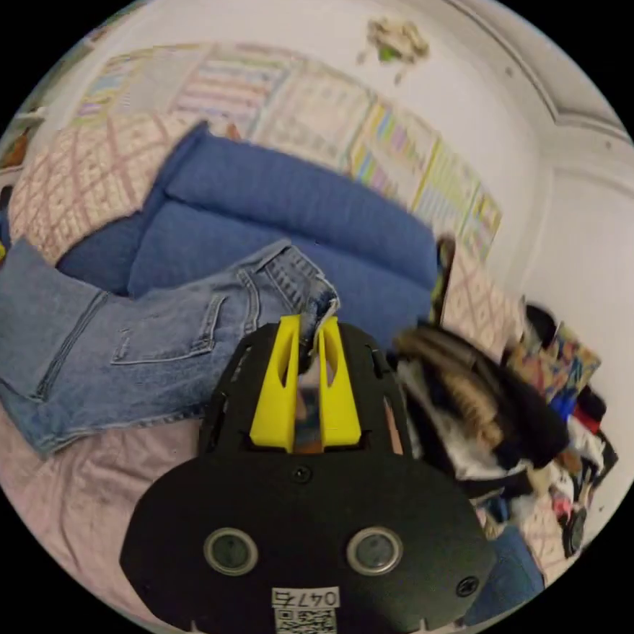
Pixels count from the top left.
Work out which of the spot at pixel [381, 218] and the spot at pixel [199, 226] is closer to the camera.

The spot at pixel [199, 226] is closer to the camera.

Work out which of the spot at pixel [342, 273] and the spot at pixel [390, 172] is closer to the camera.

The spot at pixel [342, 273] is closer to the camera.

In the actual world, the spot at pixel [342, 273] is how far from the spot at pixel [390, 172]?

I'd say 152.1 cm.

What's the depth of the spot at pixel [368, 306] in this frame?

About 112.3 cm from the camera.

The spot at pixel [295, 161] is how far from the camera?

Maybe 99.9 cm.

